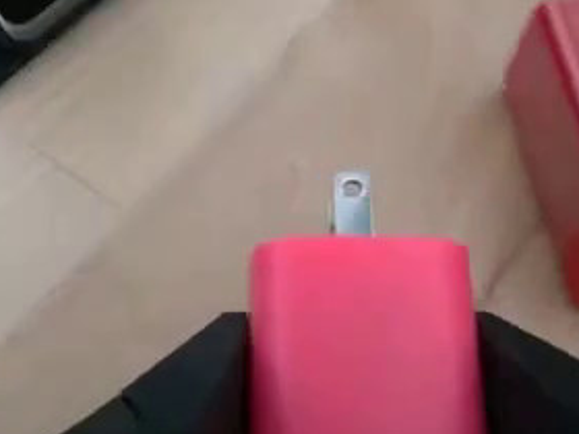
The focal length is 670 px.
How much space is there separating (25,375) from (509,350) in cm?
8.1

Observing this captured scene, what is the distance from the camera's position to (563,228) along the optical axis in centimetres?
12.4

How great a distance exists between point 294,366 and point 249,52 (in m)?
0.08

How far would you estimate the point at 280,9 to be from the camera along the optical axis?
6.14 inches

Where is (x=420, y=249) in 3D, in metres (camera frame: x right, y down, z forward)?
(0.019, 0.005, 0.095)

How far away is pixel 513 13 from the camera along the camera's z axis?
15.6 cm

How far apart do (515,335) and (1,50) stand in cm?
12.1

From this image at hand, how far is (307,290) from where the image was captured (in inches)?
3.64

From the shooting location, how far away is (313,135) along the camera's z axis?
0.459 ft

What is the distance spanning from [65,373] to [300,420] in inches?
2.02

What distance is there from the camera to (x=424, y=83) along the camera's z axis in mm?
146

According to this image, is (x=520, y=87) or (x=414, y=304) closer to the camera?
(x=414, y=304)

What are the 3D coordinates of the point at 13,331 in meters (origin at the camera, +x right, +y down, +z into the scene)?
(-0.050, 0.021, 0.120)

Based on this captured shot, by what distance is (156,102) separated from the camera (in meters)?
0.14

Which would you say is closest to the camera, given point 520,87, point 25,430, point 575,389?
point 575,389

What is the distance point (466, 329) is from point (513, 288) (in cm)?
3.8

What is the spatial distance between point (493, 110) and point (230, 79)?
5.7 centimetres

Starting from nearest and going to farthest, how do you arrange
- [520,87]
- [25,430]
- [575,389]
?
1. [575,389]
2. [25,430]
3. [520,87]

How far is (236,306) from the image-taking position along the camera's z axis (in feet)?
0.40

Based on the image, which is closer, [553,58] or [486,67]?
[553,58]

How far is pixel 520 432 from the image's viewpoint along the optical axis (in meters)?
0.08

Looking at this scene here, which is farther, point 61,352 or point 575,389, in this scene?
point 61,352

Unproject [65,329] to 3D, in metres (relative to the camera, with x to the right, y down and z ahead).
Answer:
(-0.040, 0.020, 0.121)
